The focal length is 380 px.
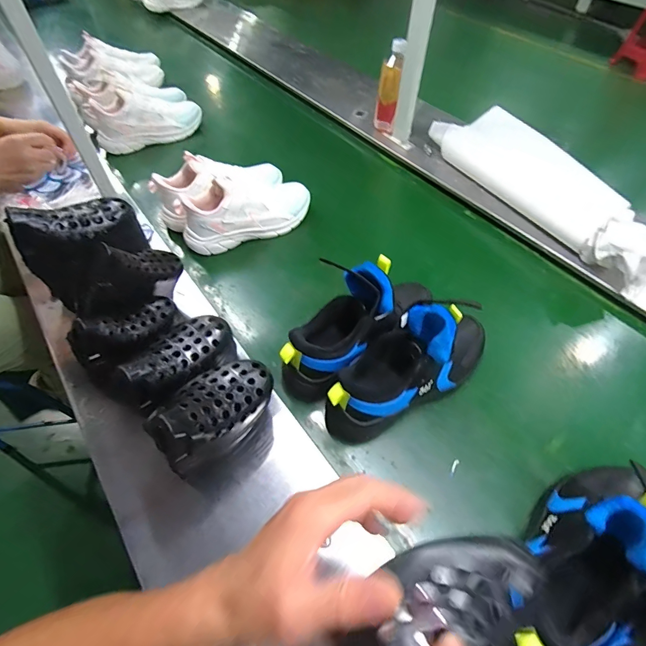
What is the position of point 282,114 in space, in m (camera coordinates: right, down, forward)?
(-0.112, -0.580, 1.045)

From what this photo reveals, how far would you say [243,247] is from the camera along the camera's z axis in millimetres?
767

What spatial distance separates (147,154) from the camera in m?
1.00

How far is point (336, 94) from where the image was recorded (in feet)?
3.78

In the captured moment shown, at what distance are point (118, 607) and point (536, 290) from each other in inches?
28.81

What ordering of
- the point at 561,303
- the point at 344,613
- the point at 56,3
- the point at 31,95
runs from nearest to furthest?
the point at 344,613
the point at 561,303
the point at 31,95
the point at 56,3

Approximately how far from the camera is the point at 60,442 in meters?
1.34

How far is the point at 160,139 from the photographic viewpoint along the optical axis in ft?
3.27

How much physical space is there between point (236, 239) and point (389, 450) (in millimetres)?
486

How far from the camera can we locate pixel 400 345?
0.54 m

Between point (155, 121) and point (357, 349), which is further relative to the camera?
point (155, 121)

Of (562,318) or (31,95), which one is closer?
(562,318)

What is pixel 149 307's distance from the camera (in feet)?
1.66

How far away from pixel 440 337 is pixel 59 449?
4.754 feet

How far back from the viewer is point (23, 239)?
470 millimetres

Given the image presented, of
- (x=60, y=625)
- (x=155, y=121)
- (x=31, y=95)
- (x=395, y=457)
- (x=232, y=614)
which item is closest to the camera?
(x=232, y=614)

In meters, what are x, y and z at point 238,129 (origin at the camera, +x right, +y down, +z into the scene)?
(-0.235, -0.535, 1.035)

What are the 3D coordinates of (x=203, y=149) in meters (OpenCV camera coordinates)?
(-0.337, -0.490, 1.056)

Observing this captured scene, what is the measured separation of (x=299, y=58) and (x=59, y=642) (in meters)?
1.56

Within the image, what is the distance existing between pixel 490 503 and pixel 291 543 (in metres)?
0.35

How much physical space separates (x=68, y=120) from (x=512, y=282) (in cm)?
74.9

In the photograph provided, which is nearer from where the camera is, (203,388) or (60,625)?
(60,625)

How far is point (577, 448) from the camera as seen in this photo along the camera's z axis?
0.52 metres
